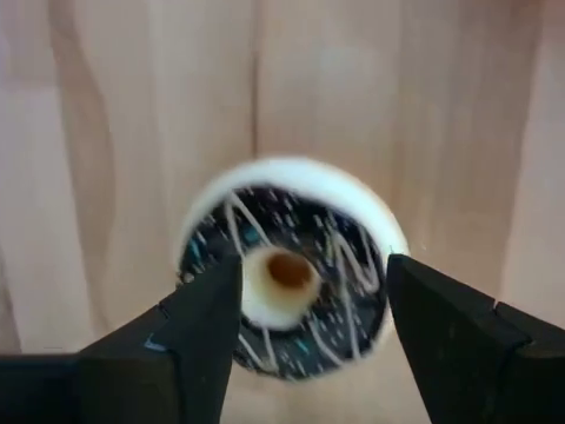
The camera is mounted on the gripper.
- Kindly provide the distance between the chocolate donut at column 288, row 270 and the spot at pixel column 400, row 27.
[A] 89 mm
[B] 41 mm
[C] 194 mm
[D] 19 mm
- A
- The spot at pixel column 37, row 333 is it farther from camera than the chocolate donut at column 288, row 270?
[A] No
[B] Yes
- B
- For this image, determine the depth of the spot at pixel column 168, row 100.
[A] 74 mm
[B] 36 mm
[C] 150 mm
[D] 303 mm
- C
